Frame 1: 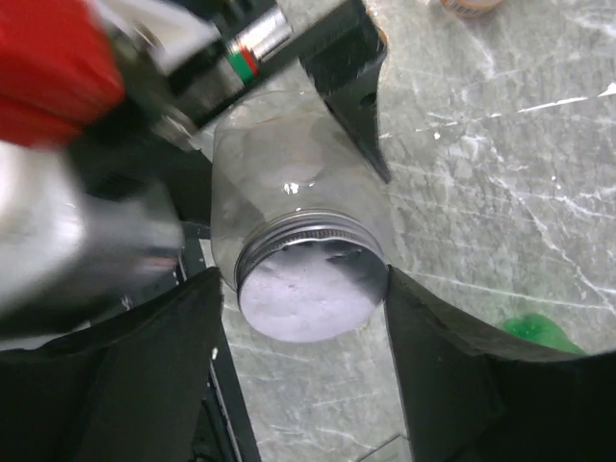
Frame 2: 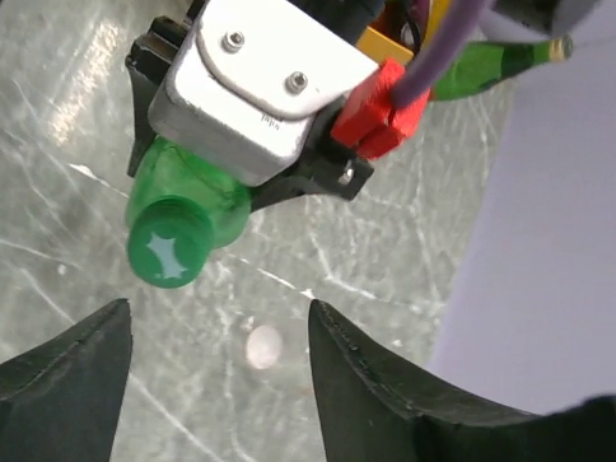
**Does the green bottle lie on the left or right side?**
left

